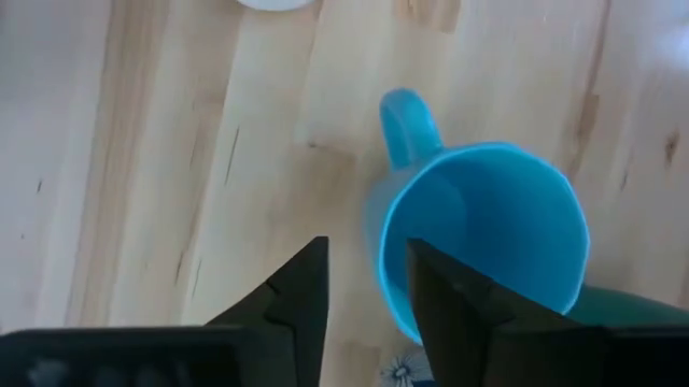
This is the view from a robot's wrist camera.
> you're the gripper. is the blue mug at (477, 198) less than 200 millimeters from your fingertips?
Yes.
